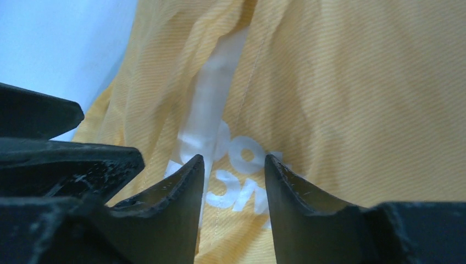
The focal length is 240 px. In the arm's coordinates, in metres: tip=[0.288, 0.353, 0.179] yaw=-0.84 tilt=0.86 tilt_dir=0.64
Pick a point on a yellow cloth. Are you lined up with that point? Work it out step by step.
Yellow cloth: pixel (347, 96)
Going straight down, the gripper lands at: (233, 160)
Offset right in the image ~ 0.059 m
Offset up in the image ~ 0.037 m
Image right, in the arm's axes = (cos(yaw), sin(yaw)) = (cos(-0.84), sin(-0.84)) = (0.667, -0.745)
Image up, in the arm's axes = (-sin(yaw), cos(yaw)) = (0.745, 0.667)
Move = offset right * image right + offset up * image up = 0.059 * (0.667, -0.745) + 0.037 * (0.745, 0.667) = (0.067, -0.019) m
Goal = tip + move = (0.288, 0.353) + (0.067, -0.019) = (0.355, 0.334) m
Length of the move = sqrt(0.067**2 + (-0.019)**2) = 0.070 m
Lined up (within 0.02 m)? 0.070 >= 0.02, so no
